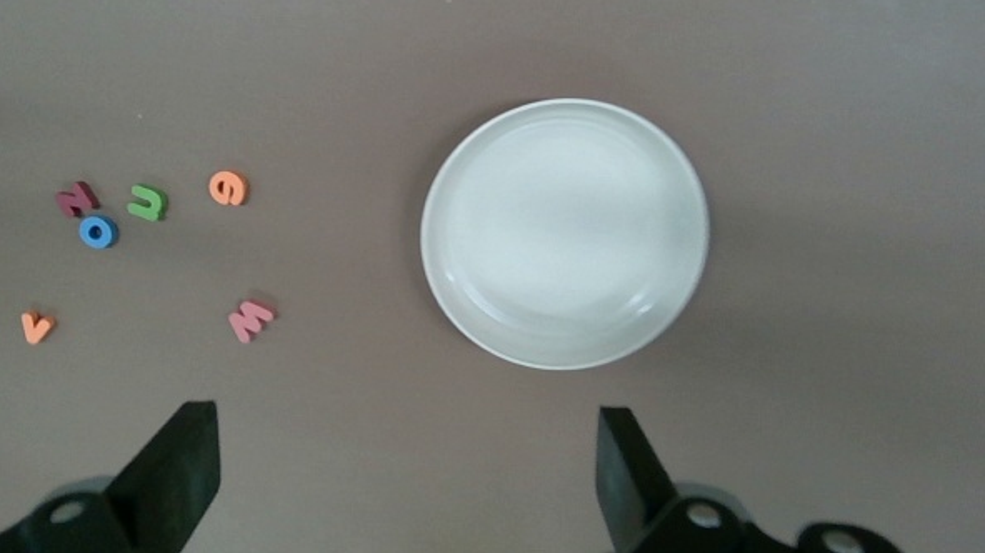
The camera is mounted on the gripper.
**Question:** Determine if the end effector, advanced 600 millimeters along its pointing direction, would still be short of the empty beige plate at pixel (565,234).
**Answer:** no

**Question:** How far should you strafe to line up with the empty beige plate at pixel (565,234) (millimetres)?
**Answer:** 93 millimeters to the right

